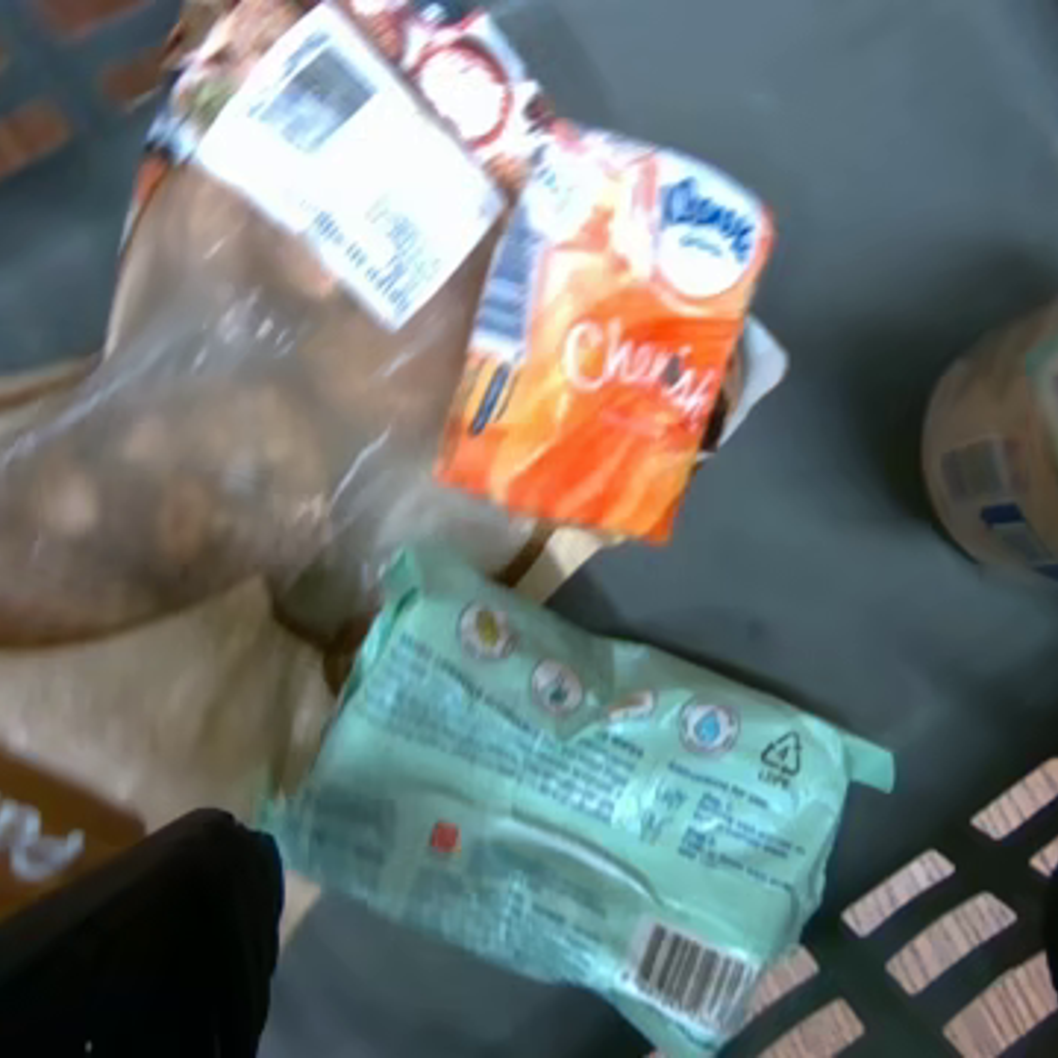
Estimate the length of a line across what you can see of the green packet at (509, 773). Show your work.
True size ≈ 10.8 cm
Opposite edges: (341, 693), (811, 918)
Size in the image = √((811 − 341)² + (918 − 693)²) = 521 px
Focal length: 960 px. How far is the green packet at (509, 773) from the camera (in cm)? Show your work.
Distance from the camera = focal length × true size / size in the image = 960 × 10.8 / 521 = 19.9 cm
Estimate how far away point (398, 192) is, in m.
0.175
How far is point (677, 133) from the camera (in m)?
0.237
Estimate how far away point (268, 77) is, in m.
0.165
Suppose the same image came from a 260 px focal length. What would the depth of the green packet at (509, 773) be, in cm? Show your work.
Distance from the camera = focal length × true size / size in the image = 260 × 10.8 / 521 = 5.4 cm
